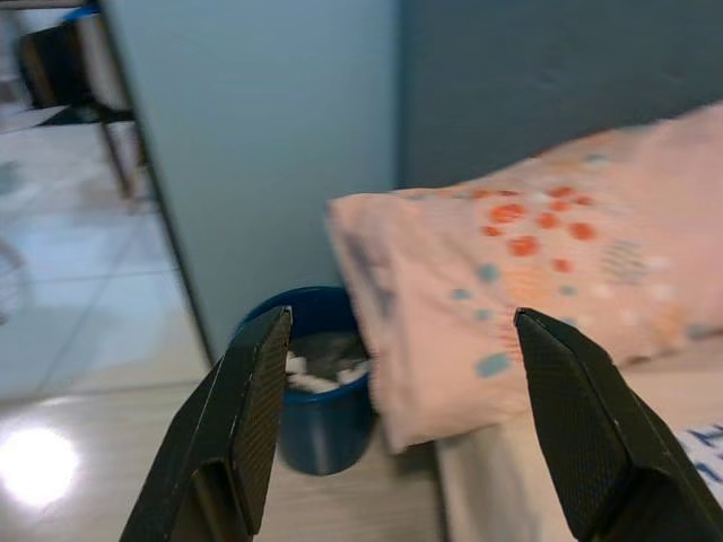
### Estimate depth: the point at x=314, y=425. Use metres.
~0.809 m.

### The point at x=440, y=341 is how far from the camera? Use metres.
~0.528 m.

### Roughly how much farther back than the point at x=261, y=407 is the point at x=600, y=321? Use metres.
~0.437 m.

### closer to camera: the point at x=429, y=349 or the point at x=365, y=256?
The point at x=429, y=349.

### Find the real distance, not the image one, between the point at x=600, y=321 and the point at x=440, y=341. Use metres.
~0.184 m.

### Estimate depth: the point at x=507, y=271. Use metres.
~0.545 m.

